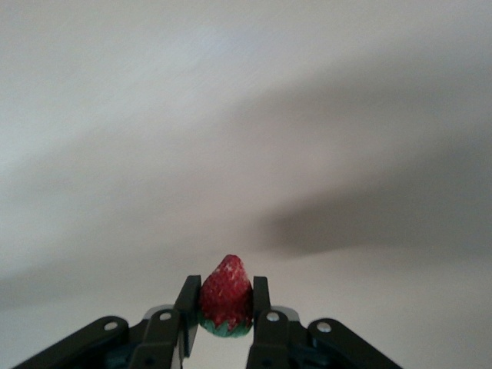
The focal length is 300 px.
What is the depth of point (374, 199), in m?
0.20
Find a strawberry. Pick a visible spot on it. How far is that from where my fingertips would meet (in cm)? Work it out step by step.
Where the fingertips would meet: pixel (228, 294), depth ≈ 16.4 cm
Strawberry: pixel (226, 292), depth ≈ 13.8 cm
Ahead = object depth - fingertip depth = 13.8 - 16.4 = -2.6 cm
Right of the fingertips ≈ 0.1 cm
Down from the fingertips ≈ -1.0 cm
Straight-line distance = √(ahead² + right² + down²) = √((-2.6)² + 0.1² + (-1.0)²) = 2.8 cm
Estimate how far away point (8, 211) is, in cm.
25.1
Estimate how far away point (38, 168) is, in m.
0.23
